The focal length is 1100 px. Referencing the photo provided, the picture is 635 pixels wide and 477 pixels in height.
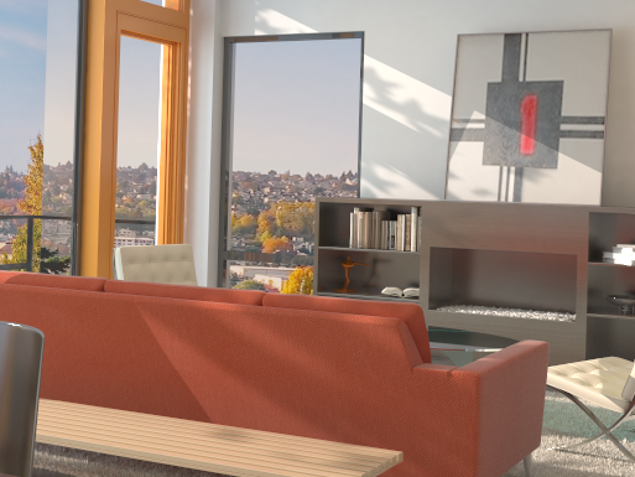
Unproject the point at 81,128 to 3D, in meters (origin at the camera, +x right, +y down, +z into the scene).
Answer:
(-1.90, -0.88, 8.71)

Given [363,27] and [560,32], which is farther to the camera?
[363,27]

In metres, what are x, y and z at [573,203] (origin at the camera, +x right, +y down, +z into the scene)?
(1.89, -0.26, 8.16)

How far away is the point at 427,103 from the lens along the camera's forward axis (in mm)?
9012

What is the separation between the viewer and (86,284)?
4.67 meters

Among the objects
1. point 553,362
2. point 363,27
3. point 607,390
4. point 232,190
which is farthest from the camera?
point 232,190

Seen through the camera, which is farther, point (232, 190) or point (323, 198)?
point (232, 190)

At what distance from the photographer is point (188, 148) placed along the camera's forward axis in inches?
391

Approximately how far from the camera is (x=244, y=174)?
987 cm

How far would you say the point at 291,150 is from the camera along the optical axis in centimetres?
965

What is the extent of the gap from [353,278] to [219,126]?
1.92 m

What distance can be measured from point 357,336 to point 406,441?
42cm

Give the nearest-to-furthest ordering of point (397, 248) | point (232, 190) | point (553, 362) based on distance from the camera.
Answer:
point (553, 362), point (397, 248), point (232, 190)

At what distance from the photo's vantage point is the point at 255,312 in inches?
166

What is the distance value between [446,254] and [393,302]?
4.25 m

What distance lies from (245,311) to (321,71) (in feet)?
18.2

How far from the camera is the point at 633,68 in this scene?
8.30m

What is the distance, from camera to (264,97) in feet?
32.0

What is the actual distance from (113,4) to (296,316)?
17.4 feet

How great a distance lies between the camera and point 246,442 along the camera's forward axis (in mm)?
3935

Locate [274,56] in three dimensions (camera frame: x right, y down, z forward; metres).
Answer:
(-0.39, -1.62, 9.70)

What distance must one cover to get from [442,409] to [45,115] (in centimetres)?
531

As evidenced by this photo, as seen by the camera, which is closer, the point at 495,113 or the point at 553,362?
the point at 553,362
